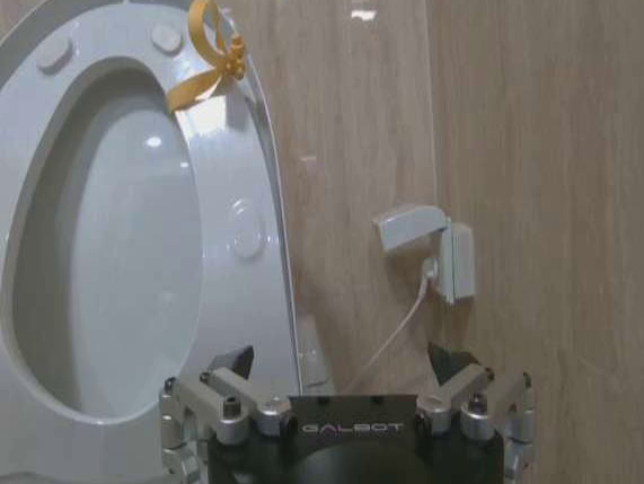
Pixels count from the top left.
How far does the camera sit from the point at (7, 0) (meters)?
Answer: 0.624
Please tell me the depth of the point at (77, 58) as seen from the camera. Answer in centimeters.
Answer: 43.0
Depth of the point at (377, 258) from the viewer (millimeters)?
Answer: 638
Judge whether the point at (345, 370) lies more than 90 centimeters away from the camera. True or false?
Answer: false
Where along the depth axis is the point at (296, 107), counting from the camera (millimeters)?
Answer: 643
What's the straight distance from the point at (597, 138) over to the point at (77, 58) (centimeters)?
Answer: 55.2
